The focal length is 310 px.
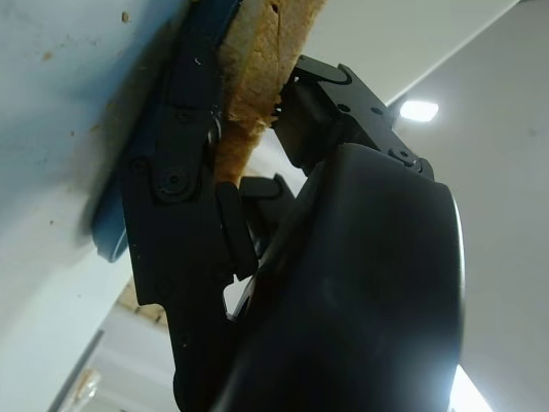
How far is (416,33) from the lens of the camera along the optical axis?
267mm

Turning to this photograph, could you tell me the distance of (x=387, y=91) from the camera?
325 mm

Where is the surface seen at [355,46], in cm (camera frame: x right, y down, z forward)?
(7.3, -14.4, 29.2)

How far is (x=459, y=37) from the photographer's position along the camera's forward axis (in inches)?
10.31

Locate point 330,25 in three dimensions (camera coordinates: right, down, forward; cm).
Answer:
(4.8, -15.7, 27.9)

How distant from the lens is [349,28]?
0.913ft

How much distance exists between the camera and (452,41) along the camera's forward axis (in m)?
0.27

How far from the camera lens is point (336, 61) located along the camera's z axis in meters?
0.31

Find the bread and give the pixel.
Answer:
[259,84]

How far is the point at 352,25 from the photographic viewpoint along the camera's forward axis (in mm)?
275

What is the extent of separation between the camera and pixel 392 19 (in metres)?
0.26
